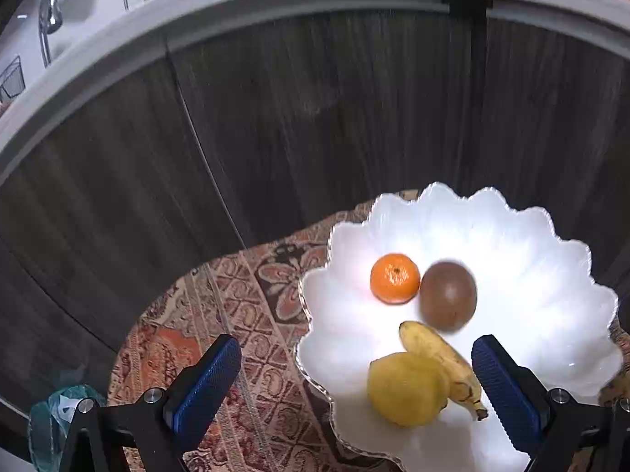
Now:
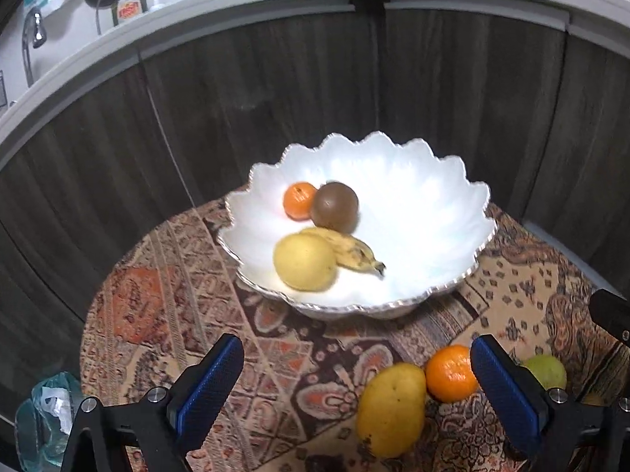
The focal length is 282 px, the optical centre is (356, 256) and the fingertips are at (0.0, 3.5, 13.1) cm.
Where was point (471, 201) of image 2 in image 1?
[595, 311]
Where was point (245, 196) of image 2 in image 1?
[323, 274]
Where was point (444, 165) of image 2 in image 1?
[566, 250]
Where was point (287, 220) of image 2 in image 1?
[375, 303]
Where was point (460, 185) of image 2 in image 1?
[582, 283]
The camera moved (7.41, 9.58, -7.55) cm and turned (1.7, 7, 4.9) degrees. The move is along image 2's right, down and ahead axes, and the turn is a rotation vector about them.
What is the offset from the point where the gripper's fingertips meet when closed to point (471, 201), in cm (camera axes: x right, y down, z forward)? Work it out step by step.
Match in image 1: (595, 311)
Lens distortion: too large to triangulate
Depth by eye ≈ 28.5 cm
Right of the camera ≈ 12.5 cm
Down from the camera ≈ -6.0 cm
Offset = (right, down, depth) - fingertips = (12.5, -6.0, 28.5) - (0.0, 3.5, 13.1) = (12.5, -9.5, 15.4) cm
Between the fingers? no
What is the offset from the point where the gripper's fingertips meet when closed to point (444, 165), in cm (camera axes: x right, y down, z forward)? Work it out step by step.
Match in image 1: (566, 250)
Lens distortion: large, but it has little effect on this depth
Corrected for the turn = (566, 250) rotated by (-1.7, -7, -4.9) degrees = (516, 243)
Parallax in y = 243 - 165 = 78 px
Pixels from centre = 243 - 256 = -13 px
Depth = (focal length * move down - pixels from centre * move ahead) / parallax = (282 * 9.58 - (-13) * (-7.55)) / 78 = (2701.56 - 98.15) / 78 = 2603.41 / 78 = 33.4 cm
Right of the camera ≈ 11.2 cm
Down from the camera ≈ -11.6 cm
Offset = (right, down, depth) - fingertips = (11.2, -11.6, 33.4) - (0.0, 3.5, 13.1) = (11.2, -15.1, 20.3) cm
Between the fingers? no
